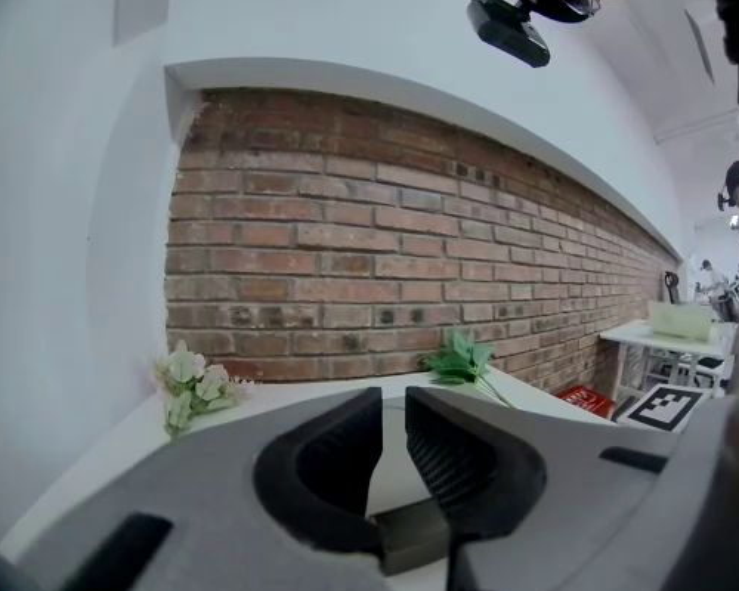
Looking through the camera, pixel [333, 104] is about 44.9 cm away.
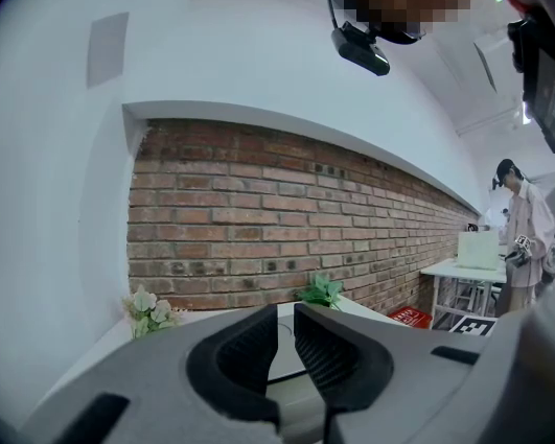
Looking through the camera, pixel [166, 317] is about 33.6 cm away.
